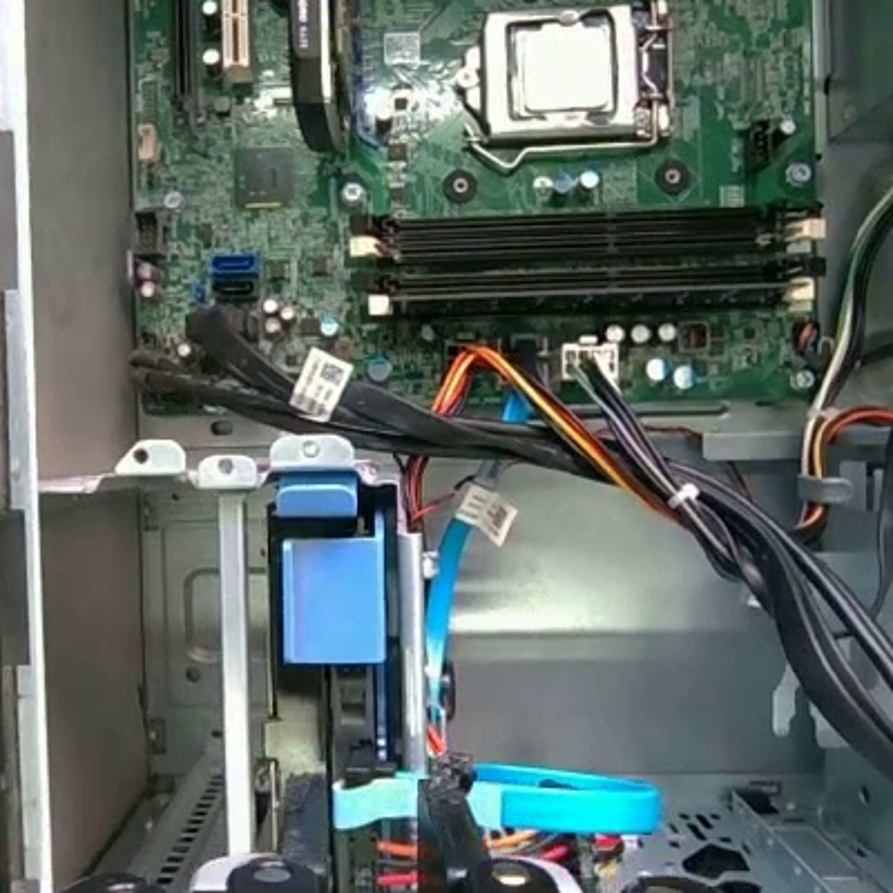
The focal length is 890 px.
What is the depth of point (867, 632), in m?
0.229
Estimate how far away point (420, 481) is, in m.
0.277
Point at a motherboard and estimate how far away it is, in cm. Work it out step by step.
Pixel: (423, 139)
Edge pixels: (135, 162), (815, 162)
Span in pixels = 815 − 135 = 680 px
Physical span ≈ 24.4 cm
Depth = focal length × physical span ÷ span in pixels = 890 × 24.4 ÷ 680 = 31.9 cm
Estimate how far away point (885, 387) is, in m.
0.316
